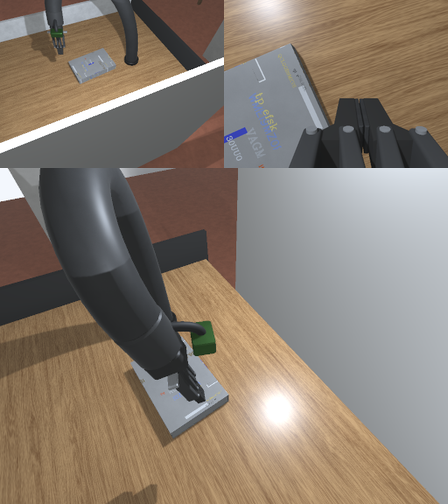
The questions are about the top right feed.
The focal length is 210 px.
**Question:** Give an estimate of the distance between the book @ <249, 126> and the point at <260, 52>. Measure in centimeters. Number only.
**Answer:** 10.5

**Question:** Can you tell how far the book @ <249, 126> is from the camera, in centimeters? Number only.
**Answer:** 26.9

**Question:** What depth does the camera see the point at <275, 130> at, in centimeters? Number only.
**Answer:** 27.0

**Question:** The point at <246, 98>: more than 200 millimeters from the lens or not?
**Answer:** yes

